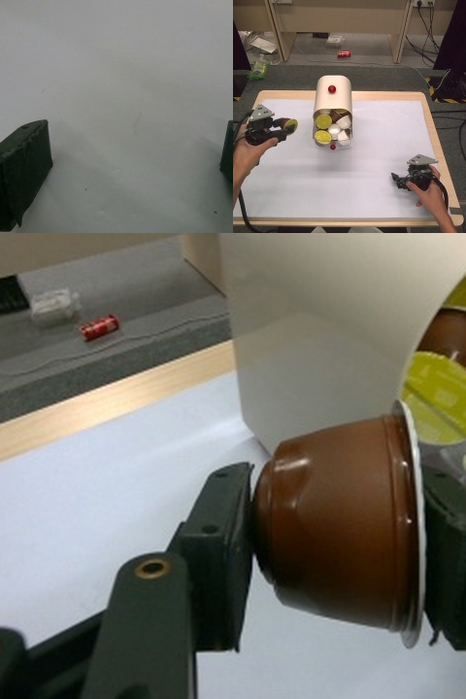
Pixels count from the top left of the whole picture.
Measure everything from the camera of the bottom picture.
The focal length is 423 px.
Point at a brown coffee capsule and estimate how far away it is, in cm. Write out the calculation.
Position in the image: (338, 518)
Opposite edges: (255, 523), (416, 523)
Apparent span = 416 - 255 = 161 px
Real span: about 3.3 cm
Depth = focal length * real span / apparent span = 423 * 3.3 / 161 = 8.7 cm
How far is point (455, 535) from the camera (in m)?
0.074
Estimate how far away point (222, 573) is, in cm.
7.2
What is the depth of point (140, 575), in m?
0.067
